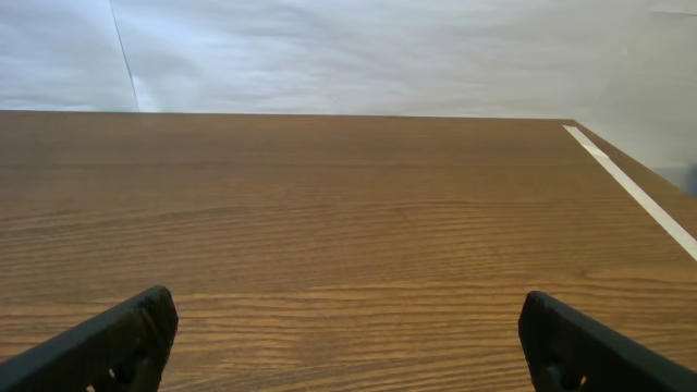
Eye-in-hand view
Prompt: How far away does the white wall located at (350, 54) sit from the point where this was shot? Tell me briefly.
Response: Around 56.2cm.

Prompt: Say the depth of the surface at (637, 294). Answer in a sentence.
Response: The surface at (637, 294) sits about 33.2cm away.

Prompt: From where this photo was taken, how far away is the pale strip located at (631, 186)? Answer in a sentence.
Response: The pale strip located at (631, 186) sits about 49.2cm away.

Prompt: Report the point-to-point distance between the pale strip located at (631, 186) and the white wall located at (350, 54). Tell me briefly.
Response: Roughly 45.1cm.

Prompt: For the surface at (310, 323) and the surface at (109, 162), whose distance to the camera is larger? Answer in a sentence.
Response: The surface at (109, 162) is the more distant one.

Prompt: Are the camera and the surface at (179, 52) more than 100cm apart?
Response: No.

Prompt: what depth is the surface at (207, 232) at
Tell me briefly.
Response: Estimated at 36.2cm.

